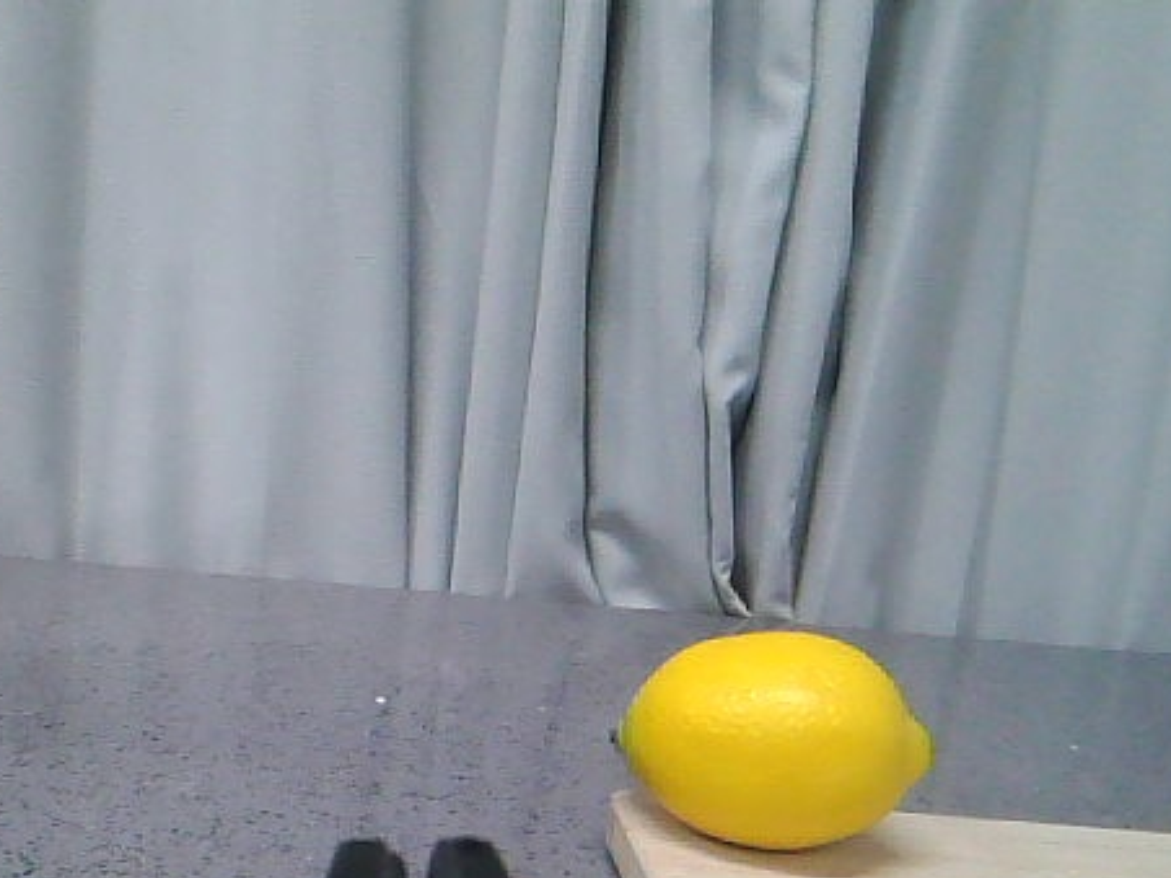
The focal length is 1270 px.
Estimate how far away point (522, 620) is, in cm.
71.0
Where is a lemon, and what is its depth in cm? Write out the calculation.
Pixel: (775, 739)
Edge pixels: (668, 809), (882, 667)
Apparent span = sqrt((882 - 668)^2 + (809 - 667)^2) = 257 px
Real span ≈ 7.7 cm
Distance from the camera = focal length * real span / apparent span = 1270 * 7.7 / 257 = 38.1 cm
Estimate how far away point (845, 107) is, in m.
0.69
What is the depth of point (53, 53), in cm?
67.9
